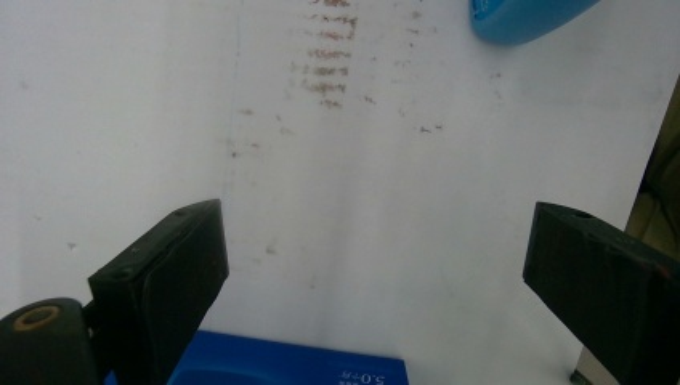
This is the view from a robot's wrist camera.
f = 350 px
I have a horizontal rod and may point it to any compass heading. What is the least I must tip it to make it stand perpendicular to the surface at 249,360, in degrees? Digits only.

1

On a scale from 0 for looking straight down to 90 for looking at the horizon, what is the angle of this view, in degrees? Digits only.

11

